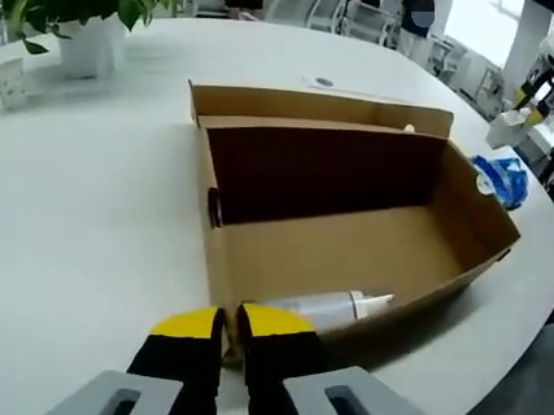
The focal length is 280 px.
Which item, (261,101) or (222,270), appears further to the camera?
(261,101)

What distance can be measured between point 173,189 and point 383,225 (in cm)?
22.7

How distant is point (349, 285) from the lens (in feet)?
0.756

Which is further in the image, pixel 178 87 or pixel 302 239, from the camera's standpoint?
pixel 178 87

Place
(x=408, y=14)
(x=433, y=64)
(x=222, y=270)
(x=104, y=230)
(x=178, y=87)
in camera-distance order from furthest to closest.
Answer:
(x=433, y=64) → (x=408, y=14) → (x=178, y=87) → (x=104, y=230) → (x=222, y=270)

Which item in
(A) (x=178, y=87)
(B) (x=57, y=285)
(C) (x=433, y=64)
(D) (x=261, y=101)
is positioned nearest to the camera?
(B) (x=57, y=285)

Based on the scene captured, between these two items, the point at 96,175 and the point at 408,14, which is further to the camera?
the point at 408,14

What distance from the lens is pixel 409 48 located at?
297.8 centimetres

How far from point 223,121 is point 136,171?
0.407ft

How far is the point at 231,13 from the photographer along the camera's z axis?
2163mm

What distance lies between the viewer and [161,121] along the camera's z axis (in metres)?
0.334

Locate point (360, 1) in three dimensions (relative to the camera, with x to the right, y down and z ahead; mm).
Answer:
(1088, -2327, 2436)

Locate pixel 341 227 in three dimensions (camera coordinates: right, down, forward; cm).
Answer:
(6.6, 2.1, 27.3)

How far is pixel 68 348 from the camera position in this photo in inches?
5.50

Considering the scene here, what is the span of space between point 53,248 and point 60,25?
0.376 meters

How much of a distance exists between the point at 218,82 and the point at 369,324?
448mm

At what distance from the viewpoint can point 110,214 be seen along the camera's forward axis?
225 mm

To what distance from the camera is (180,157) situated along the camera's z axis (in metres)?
0.295

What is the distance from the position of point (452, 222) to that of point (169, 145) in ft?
1.181

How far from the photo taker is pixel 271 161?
0.230 meters

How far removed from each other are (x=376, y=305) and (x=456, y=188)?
0.186m

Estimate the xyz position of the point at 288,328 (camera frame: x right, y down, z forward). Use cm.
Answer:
(0.5, 4.4, 9.2)

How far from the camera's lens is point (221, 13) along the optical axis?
2.385 meters
